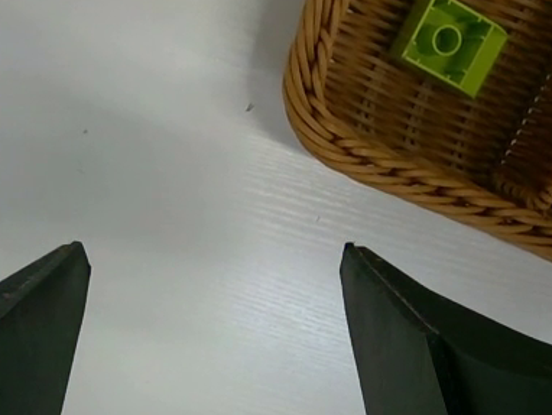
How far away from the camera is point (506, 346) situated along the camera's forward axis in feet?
0.274

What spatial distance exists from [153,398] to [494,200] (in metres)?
0.205

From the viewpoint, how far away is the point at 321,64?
213 millimetres

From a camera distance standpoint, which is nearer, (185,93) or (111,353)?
(185,93)

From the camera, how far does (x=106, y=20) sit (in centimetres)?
25.6

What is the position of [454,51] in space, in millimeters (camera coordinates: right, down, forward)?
(78, -68, 250)

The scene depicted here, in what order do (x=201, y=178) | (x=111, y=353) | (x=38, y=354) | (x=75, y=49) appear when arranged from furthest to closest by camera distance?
1. (x=111, y=353)
2. (x=201, y=178)
3. (x=75, y=49)
4. (x=38, y=354)

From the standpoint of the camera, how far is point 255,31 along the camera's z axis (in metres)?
0.266

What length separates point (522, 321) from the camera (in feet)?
1.073

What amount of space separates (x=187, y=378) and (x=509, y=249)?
188 mm

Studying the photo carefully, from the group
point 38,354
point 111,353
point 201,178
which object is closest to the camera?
point 38,354

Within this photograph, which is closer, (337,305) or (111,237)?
(111,237)

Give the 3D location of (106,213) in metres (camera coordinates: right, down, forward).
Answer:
(-0.086, 0.003, 0.281)

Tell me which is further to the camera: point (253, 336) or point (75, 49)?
point (253, 336)

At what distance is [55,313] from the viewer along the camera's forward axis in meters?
0.123

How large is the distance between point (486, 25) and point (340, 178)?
0.097 metres

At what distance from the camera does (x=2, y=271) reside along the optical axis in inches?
11.14

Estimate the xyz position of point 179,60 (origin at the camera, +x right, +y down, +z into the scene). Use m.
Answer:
(-0.046, -0.070, 0.265)

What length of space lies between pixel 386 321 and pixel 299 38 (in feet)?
0.430

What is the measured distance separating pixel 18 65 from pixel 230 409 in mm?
214

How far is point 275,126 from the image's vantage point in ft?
0.917

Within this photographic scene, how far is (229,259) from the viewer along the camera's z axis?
29.6cm

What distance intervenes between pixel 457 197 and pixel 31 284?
0.587ft
